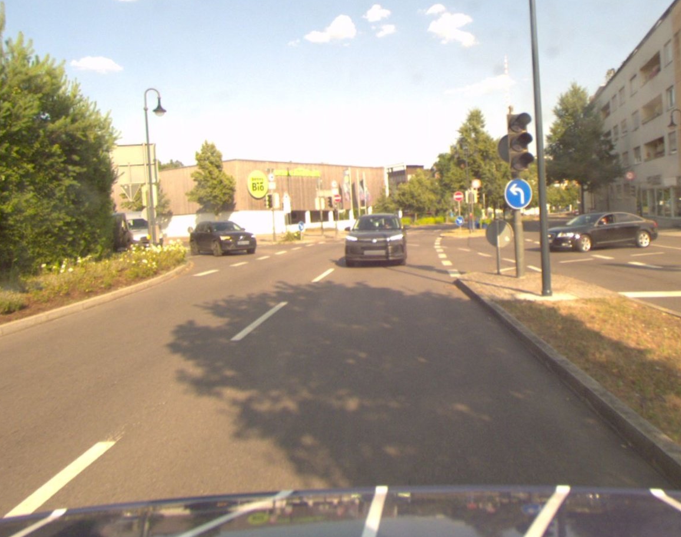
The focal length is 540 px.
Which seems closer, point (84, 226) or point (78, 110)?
point (78, 110)

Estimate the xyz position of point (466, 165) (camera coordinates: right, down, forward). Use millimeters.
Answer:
(12518, -10145, 51050)

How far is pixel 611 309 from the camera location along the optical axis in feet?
25.3

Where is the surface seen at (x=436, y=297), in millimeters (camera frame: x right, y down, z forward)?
(1943, 536, 10488)

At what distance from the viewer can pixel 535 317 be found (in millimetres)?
7412

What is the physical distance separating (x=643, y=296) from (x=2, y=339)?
1034cm

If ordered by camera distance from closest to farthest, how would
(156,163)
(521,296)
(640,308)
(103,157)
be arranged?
(640,308)
(521,296)
(103,157)
(156,163)

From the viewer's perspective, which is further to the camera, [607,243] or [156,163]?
[156,163]

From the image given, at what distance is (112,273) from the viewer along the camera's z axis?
13.6 metres

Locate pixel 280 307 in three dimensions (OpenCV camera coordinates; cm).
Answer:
(-104, 69, 1013)

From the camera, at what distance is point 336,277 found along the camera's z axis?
14678 mm

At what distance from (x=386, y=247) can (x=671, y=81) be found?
25909 mm

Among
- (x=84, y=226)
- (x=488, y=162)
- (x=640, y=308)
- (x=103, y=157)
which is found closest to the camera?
(x=640, y=308)

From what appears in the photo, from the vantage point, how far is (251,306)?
10418mm

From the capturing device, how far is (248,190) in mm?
58409

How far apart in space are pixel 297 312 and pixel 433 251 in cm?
1394

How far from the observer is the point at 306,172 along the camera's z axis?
65.7m

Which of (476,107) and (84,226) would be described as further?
(476,107)

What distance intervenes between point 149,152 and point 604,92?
48447 mm

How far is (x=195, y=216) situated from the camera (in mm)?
62942

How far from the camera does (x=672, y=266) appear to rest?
1382cm

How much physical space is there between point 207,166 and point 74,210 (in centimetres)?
3766

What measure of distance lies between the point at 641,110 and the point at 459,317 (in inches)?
1501
